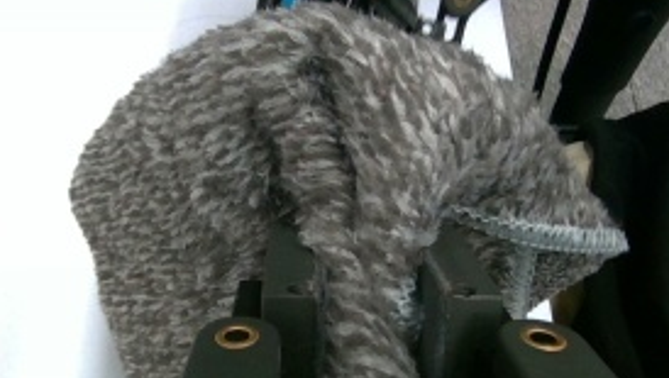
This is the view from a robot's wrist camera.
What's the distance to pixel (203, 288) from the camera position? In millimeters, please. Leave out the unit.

94

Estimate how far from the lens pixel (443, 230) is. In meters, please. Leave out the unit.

0.091

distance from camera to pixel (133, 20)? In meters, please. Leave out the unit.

0.282

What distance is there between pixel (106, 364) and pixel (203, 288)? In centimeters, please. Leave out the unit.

14.6

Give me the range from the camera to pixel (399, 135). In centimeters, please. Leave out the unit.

7.9

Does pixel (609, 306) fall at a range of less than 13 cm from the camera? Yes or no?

No

